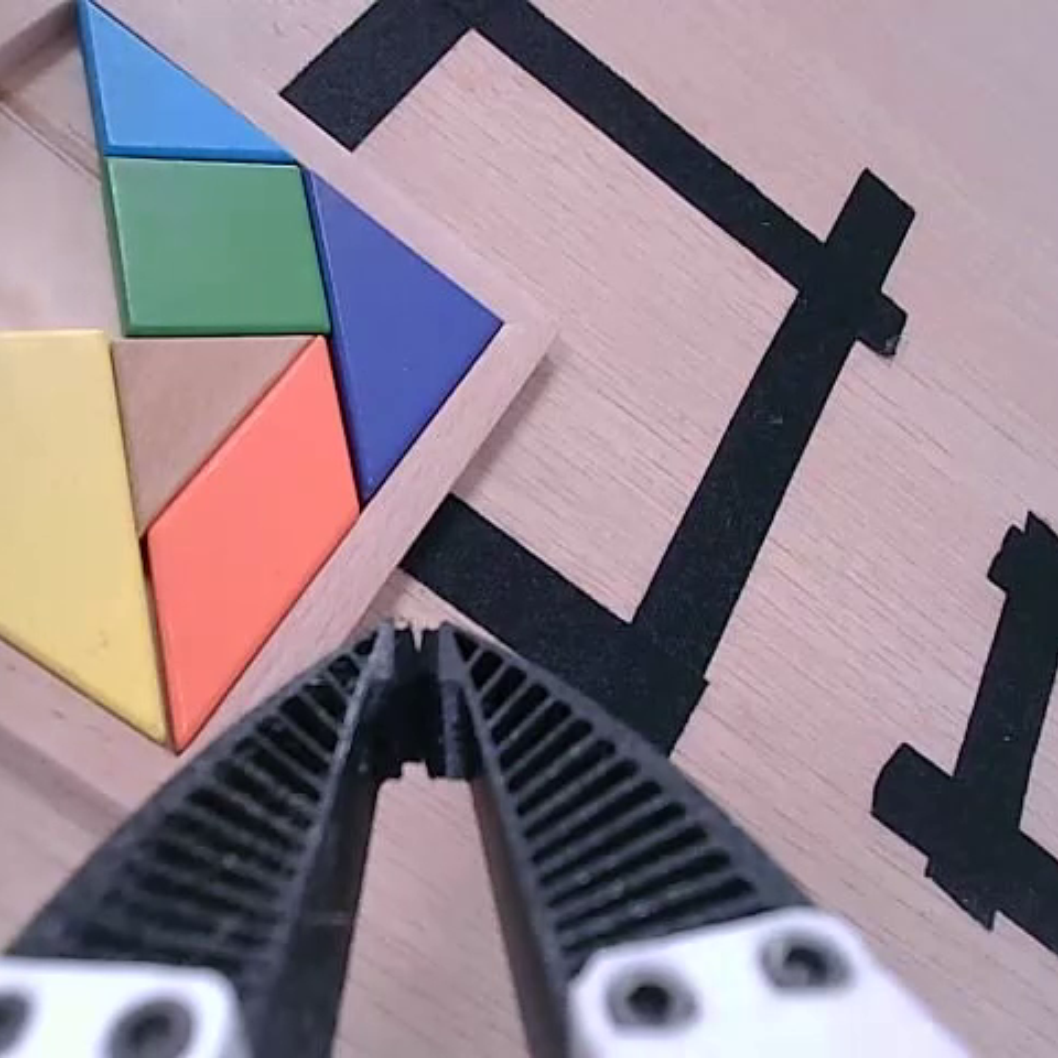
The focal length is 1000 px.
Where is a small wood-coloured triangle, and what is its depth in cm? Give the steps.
Pixel: (201, 406)
Opposite edges: (118, 342), (225, 437)
Span in pixels = sqrt((225 - 118)**2 + (437 - 342)**2) = 143 px
True span ~ 2.4 cm
Distance from the camera = focal length * true span / span in pixels = 1000 * 2.4 / 143 = 16.8 cm
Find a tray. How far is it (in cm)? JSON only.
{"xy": [468, 430], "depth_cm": 18.9}
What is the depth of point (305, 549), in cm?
16.9
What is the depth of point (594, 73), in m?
0.24
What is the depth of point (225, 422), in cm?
17.1
